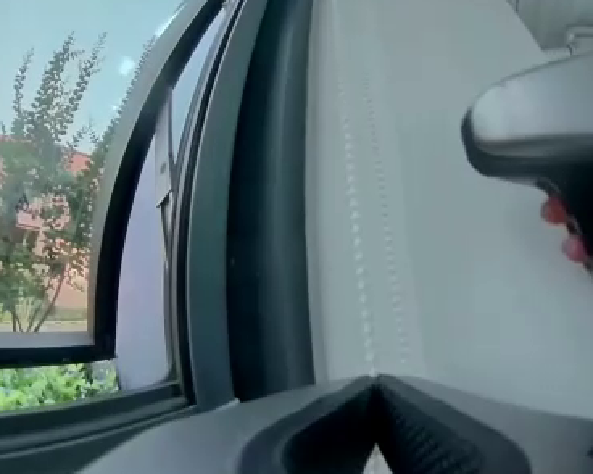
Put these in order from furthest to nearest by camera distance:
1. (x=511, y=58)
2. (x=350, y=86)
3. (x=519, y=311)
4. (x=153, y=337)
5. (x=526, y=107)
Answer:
1. (x=153, y=337)
2. (x=350, y=86)
3. (x=511, y=58)
4. (x=519, y=311)
5. (x=526, y=107)

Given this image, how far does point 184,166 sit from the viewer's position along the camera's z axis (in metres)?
0.188

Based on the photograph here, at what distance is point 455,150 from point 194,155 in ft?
0.636

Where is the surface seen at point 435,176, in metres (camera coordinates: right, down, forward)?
(0.098, -0.046, 0.154)

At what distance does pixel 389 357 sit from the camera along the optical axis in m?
0.150

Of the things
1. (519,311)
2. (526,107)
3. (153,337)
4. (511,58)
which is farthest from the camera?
(153,337)

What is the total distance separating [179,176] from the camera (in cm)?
19.2

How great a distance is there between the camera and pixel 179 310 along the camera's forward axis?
15.9cm

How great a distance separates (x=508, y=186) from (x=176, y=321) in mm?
241

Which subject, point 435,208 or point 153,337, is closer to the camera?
point 435,208

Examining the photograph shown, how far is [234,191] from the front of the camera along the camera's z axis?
21.9 cm

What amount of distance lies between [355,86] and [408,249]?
0.168m

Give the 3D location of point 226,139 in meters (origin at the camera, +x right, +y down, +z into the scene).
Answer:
(-0.059, -0.079, 0.201)

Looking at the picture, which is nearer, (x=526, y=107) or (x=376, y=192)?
(x=526, y=107)

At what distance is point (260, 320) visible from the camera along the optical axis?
17.7 cm

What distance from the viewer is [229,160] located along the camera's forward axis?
0.200m

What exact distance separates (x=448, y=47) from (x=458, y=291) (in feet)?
0.713

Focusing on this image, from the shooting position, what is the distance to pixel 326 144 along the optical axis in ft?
0.717

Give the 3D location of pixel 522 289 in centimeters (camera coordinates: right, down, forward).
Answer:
(13.8, 3.1, 10.5)

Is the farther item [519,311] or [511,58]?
[511,58]

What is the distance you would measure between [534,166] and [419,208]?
0.105 meters

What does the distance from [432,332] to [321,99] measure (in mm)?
238

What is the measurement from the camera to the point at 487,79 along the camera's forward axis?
0.139 metres
